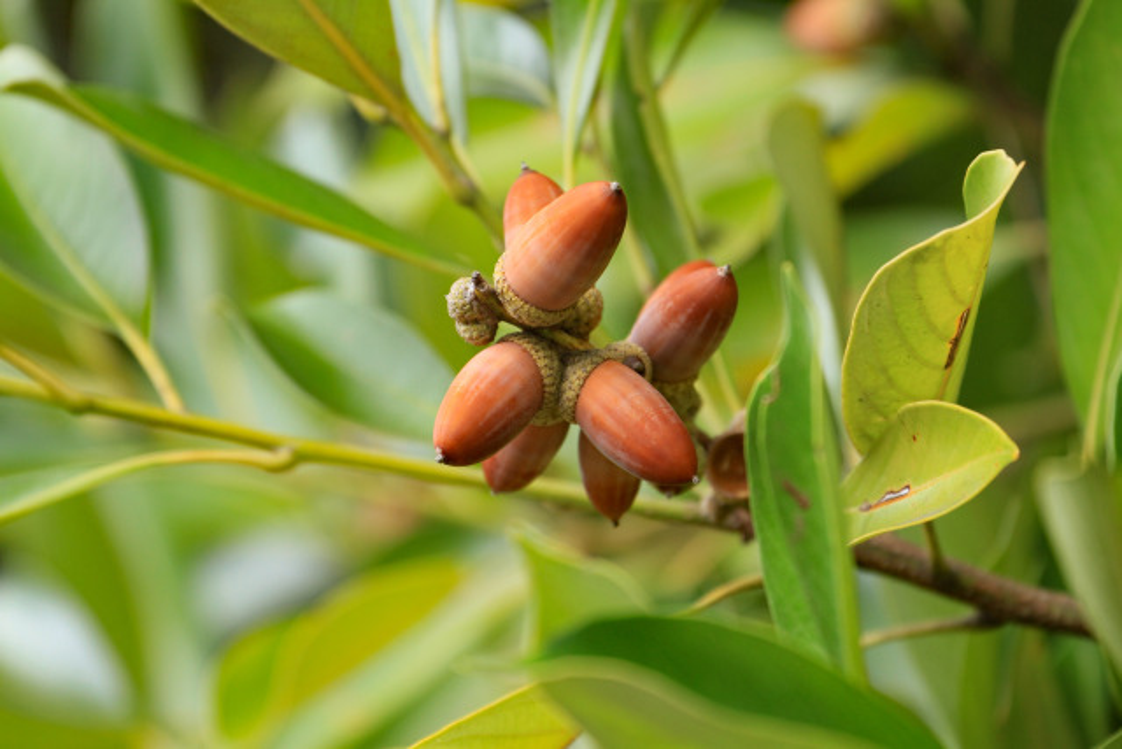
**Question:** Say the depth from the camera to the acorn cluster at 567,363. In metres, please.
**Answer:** 0.231

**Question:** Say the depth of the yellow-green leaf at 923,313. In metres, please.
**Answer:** 0.216

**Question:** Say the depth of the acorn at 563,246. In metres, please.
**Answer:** 0.220

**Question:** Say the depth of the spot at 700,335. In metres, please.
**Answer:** 0.233

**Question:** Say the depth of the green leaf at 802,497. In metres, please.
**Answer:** 0.223

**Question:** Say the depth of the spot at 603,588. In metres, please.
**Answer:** 0.284

